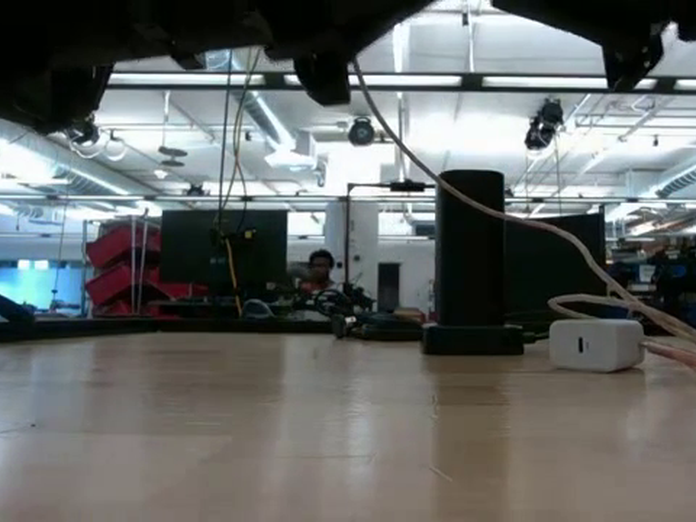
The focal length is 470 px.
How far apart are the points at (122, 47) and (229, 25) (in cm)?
4.9
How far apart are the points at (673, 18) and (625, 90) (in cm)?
6.1
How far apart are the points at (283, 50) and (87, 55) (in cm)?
8.3
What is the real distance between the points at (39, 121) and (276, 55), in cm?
13.6
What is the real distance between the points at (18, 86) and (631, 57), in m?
0.276
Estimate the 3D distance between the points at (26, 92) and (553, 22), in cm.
23.2
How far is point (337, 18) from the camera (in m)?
0.198
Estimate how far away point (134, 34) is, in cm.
19.8
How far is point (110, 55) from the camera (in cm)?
20.9
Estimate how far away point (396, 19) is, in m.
0.224
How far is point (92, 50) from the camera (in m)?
0.203
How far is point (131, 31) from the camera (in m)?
0.196
